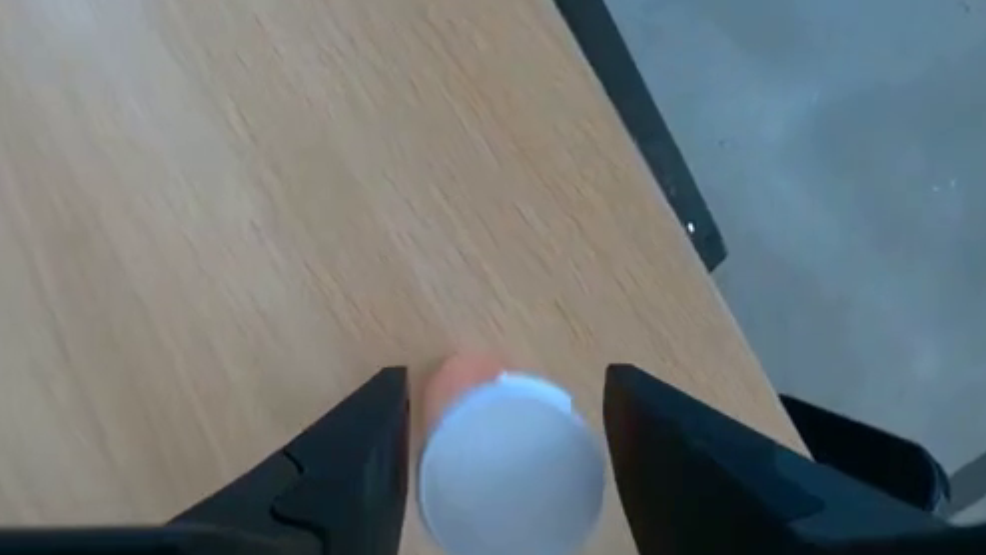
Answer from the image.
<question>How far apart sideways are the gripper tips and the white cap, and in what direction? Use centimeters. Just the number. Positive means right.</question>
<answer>-0.3</answer>
